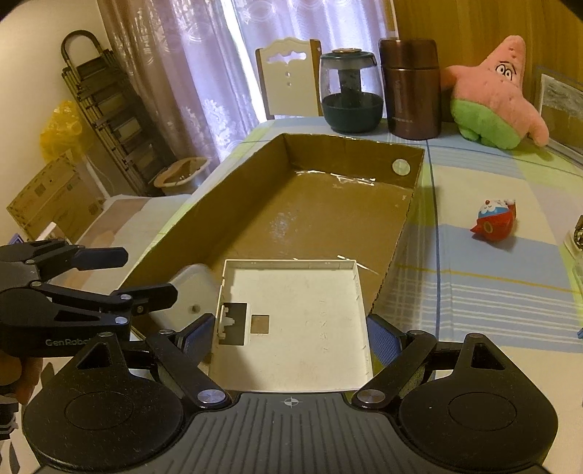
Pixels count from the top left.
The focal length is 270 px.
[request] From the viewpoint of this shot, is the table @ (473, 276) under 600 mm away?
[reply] yes
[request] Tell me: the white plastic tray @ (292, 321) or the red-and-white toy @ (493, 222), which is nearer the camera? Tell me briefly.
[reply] the white plastic tray
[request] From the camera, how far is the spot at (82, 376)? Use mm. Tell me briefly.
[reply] 50 mm.
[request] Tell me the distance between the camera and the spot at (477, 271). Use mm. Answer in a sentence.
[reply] It's 231 mm away.
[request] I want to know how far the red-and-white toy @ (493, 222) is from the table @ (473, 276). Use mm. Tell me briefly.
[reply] Roughly 62 mm in a straight line.
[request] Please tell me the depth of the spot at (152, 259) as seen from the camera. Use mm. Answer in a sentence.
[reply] The depth is 250 mm.
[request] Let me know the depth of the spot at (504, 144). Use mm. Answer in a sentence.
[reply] That's 344 mm.
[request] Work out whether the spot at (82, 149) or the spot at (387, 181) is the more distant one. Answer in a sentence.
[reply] The spot at (82, 149) is the farther one.
